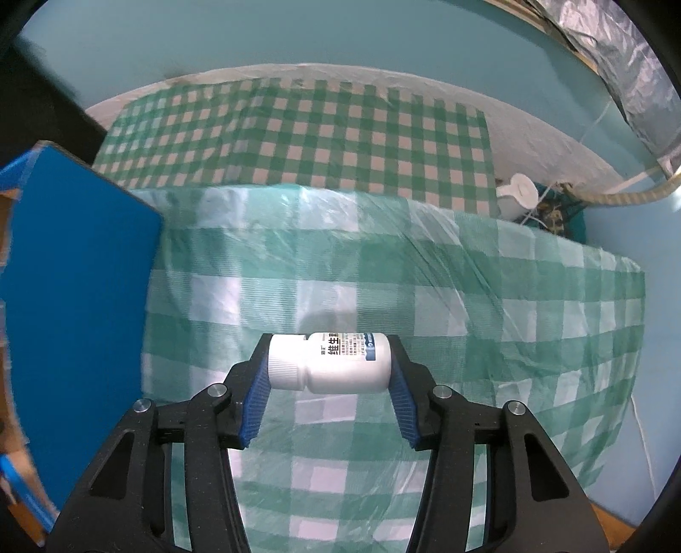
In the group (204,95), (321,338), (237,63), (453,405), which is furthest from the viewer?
(204,95)

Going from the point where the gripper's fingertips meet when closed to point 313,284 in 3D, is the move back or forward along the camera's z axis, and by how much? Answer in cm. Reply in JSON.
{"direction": "forward", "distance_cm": 2.4}

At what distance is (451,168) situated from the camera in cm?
52.4

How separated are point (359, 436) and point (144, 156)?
2.698ft

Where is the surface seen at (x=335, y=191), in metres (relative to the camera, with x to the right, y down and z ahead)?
(0.004, -0.053, 0.160)

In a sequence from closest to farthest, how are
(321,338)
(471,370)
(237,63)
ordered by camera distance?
(321,338) < (471,370) < (237,63)

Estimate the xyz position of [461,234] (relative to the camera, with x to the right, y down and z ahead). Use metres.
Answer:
(0.085, -0.027, 0.155)

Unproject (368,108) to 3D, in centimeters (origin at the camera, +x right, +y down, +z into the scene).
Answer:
(9.4, -40.6, 54.1)

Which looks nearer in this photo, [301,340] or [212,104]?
[301,340]

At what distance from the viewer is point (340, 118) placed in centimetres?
54.2

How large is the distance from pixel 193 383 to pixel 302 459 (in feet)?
0.286

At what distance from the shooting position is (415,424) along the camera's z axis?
65mm

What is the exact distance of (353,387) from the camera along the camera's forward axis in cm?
10.4

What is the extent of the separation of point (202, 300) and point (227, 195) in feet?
0.230

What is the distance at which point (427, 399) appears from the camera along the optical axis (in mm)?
71

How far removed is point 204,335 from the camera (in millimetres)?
150

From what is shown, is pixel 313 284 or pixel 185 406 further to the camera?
pixel 313 284

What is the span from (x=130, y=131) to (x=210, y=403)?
93.2 centimetres

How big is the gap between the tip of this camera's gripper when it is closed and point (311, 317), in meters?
0.028

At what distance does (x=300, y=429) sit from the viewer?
14.2 cm

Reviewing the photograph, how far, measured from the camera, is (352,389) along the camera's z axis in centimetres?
10.4

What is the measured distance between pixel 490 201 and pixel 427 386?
0.576m

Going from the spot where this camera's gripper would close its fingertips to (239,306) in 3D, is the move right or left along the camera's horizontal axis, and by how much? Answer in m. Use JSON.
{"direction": "left", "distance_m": 0.056}

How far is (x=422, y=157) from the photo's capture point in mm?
533

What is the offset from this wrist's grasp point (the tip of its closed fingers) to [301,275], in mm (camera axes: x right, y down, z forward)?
(-17, -37, 25)

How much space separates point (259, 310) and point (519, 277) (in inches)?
6.92

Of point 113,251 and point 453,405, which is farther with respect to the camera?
point 113,251
